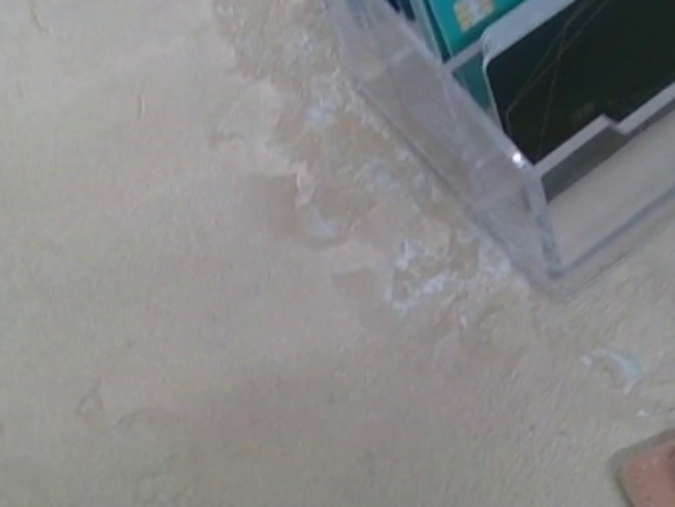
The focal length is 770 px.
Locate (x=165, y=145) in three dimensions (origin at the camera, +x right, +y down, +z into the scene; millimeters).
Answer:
(-57, -35, 252)

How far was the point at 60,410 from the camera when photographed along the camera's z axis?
0.222m

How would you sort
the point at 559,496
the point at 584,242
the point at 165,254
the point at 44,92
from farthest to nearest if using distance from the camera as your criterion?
the point at 44,92, the point at 165,254, the point at 584,242, the point at 559,496

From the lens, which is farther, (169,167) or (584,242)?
(169,167)

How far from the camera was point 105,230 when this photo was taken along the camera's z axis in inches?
9.58

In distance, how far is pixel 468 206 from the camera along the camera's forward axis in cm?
22.5

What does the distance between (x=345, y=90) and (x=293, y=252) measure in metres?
0.058

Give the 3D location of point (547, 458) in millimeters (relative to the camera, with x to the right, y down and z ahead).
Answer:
(53, 52, 196)

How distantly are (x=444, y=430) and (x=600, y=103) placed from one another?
0.308 feet

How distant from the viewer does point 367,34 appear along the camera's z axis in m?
0.213

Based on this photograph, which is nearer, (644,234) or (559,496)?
(559,496)

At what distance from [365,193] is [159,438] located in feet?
0.304

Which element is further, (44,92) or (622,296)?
(44,92)

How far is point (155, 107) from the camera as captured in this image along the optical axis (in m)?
0.259

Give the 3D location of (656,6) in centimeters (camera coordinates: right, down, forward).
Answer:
(8.0, -6.2, 19.3)

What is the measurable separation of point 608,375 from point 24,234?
0.182 m

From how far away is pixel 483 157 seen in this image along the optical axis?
7.64 inches

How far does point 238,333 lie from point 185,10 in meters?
0.124

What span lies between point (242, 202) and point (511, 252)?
0.083 m

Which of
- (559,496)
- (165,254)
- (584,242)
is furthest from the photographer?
(165,254)

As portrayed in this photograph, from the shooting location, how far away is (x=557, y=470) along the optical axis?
19.5cm

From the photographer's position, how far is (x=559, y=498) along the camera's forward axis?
0.630 feet

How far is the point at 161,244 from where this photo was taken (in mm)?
238
